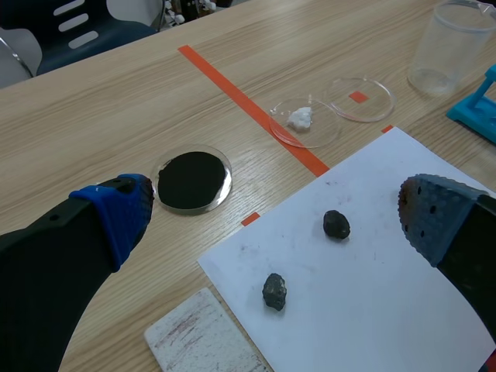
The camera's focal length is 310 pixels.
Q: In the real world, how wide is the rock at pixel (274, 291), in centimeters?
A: 1.9 centimeters.
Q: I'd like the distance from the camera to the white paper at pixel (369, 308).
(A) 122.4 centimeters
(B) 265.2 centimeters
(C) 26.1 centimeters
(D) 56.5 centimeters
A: C
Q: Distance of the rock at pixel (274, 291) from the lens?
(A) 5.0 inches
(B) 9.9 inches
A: B
